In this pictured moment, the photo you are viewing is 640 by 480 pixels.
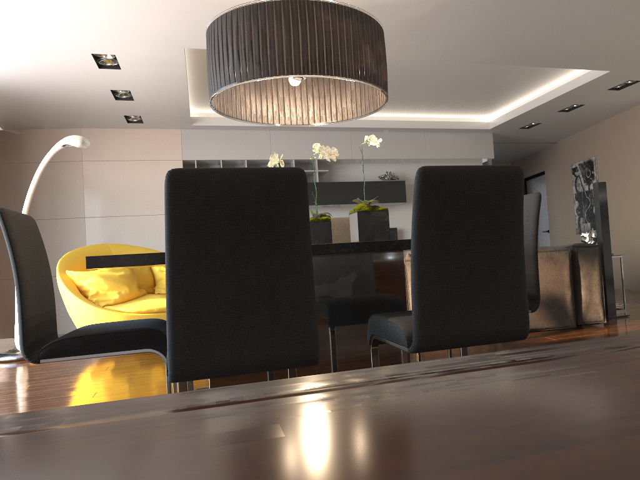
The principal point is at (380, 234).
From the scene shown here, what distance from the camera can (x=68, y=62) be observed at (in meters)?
4.65

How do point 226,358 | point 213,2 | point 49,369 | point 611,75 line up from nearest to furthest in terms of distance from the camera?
point 226,358, point 213,2, point 49,369, point 611,75

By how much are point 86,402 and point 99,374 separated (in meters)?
0.90

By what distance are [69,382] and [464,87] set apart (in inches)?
203

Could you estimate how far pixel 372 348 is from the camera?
6.93 feet

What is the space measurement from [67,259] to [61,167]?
7.15 ft

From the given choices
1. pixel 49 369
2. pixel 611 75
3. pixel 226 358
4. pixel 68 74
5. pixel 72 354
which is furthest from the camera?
pixel 611 75

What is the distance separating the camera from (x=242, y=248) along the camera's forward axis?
149cm

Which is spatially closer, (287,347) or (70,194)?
(287,347)

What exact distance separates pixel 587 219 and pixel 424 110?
3.26 meters

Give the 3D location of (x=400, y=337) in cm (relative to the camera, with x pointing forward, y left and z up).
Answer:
(176, -7, -33)

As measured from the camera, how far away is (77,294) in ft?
15.3

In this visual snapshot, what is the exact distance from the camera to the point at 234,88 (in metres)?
2.24

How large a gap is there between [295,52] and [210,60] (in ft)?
1.37

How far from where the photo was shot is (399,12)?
410cm

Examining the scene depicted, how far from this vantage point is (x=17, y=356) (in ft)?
15.4

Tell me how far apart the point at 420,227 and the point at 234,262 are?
55 centimetres

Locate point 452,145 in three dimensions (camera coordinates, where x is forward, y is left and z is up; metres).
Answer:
(8.30, -1.08, 1.34)

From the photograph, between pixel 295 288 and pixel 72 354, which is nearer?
pixel 295 288

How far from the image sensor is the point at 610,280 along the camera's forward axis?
16.9 feet

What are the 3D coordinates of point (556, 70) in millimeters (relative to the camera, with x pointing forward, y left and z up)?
(6291, -2017, 1872)

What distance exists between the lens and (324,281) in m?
2.44

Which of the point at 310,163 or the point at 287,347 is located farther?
the point at 310,163
